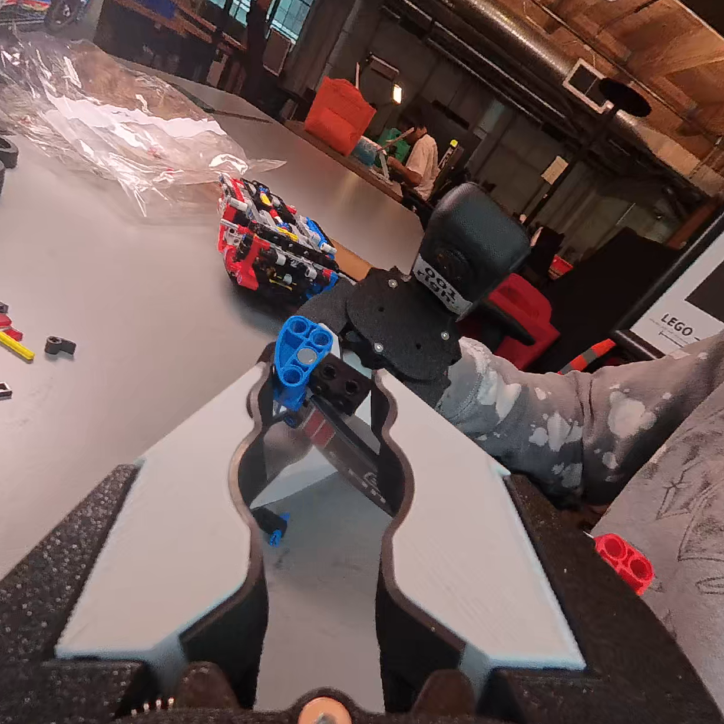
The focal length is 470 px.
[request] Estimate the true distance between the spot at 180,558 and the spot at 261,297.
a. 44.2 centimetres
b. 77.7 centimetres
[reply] a
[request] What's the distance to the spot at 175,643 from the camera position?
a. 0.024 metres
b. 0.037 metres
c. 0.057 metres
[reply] c
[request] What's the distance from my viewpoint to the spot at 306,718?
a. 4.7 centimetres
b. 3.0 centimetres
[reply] a
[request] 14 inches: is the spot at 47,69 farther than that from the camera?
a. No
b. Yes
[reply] b
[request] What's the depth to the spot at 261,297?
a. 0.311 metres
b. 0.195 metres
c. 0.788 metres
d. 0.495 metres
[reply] d
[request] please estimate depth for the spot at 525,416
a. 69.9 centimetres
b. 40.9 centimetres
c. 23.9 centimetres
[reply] b
